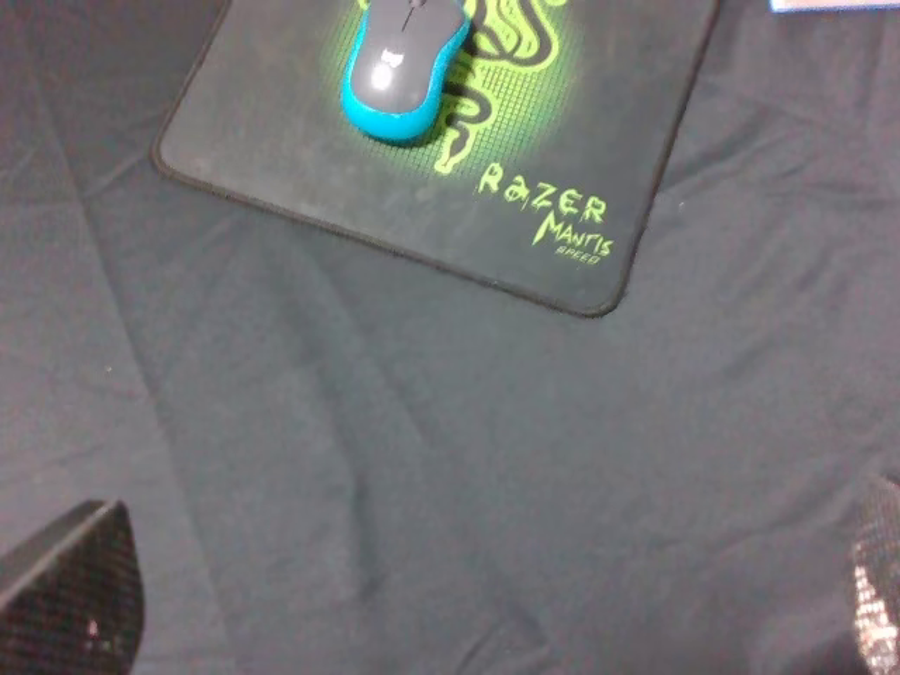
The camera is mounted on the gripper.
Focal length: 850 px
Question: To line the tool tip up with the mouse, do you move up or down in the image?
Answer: up

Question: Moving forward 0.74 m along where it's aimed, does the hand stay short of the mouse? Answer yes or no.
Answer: no

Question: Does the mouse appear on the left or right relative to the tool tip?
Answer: left

